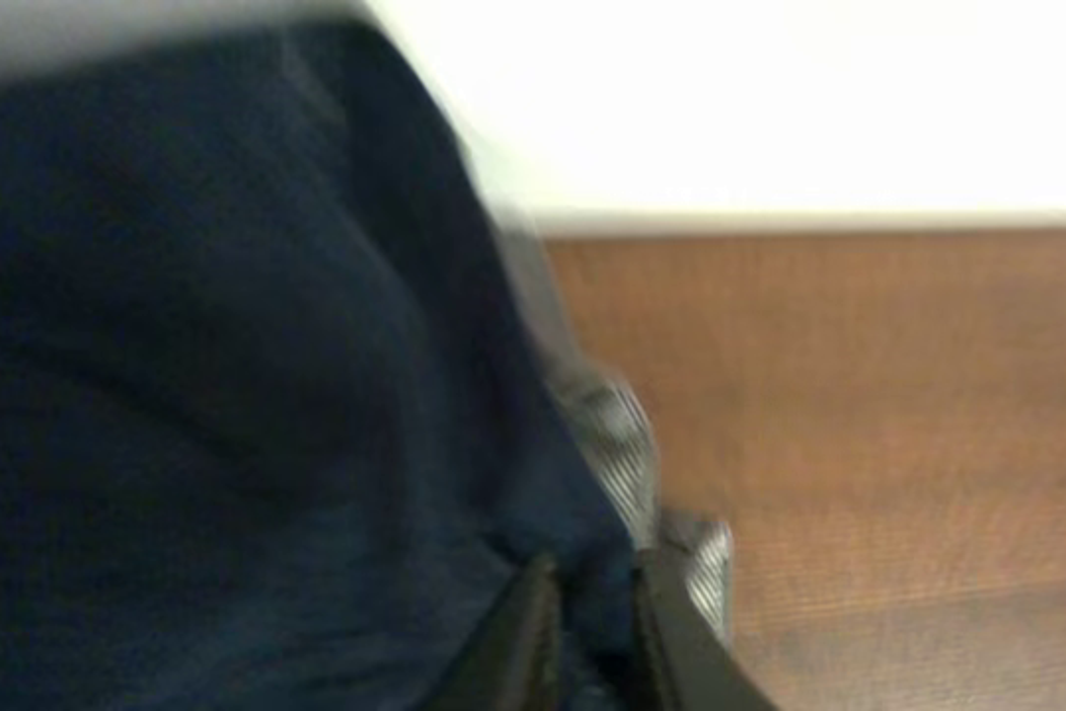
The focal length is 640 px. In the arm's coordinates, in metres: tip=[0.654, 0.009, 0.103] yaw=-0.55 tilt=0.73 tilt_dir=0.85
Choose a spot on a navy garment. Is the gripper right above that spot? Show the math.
Navy garment: at (279, 473)
Going straight down, the gripper lands at: (541, 555)
Gap right in the picture ≈ -0.078 m
Gap up in the picture ≈ 0.022 m
Picture right, in the arm's axes = (cos(yaw), sin(yaw)) = (cos(-0.55), sin(-0.55)) = (0.853, -0.523)
Picture up, in the arm's axes = (-sin(yaw), cos(yaw)) = (0.523, 0.853)
Move = gap right · picture right + gap up · picture up = -0.078 · (0.853, -0.523) + 0.022 · (0.523, 0.853) = (-0.055, 0.060) m
New position = tip + move = (0.654, 0.009) + (-0.055, 0.060) = (0.599, 0.069) m
Distance to move = √((-0.055)² + 0.060²) = 0.081 m
Lined up (within 0.02 m)? 0.081 ≥ 0.02, so no
